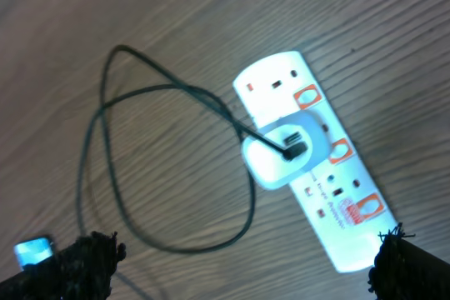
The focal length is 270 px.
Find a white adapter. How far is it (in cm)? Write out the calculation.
Pixel: (341, 201)
Edge pixels: (249, 66), (364, 266)
Size in the image = √((364 − 249)² + (266 − 66)²) = 231 px
True size ≈ 20.6 cm
Depth = focal length × true size / size in the image = 270 × 20.6 / 231 = 24.1 cm
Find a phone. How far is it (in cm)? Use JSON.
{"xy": [33, 250], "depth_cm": 39.8}
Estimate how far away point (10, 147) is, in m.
0.398
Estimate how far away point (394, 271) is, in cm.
8.5
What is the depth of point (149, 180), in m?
0.328
